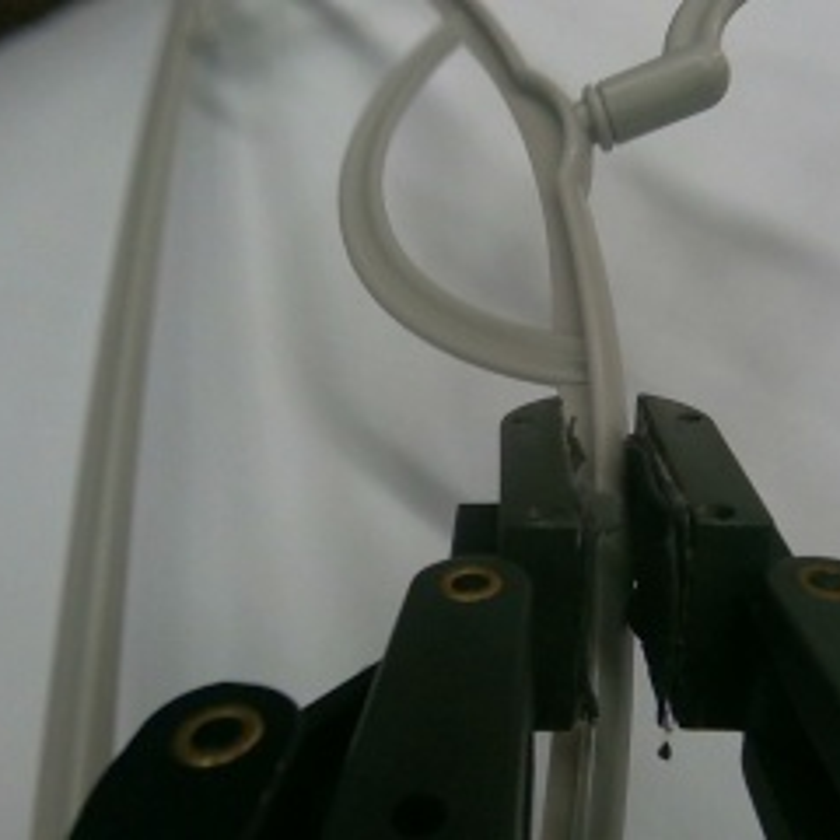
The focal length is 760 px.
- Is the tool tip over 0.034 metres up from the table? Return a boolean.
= true
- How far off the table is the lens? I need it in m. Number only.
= 0.164
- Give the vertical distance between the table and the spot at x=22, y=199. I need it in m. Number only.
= 0.000
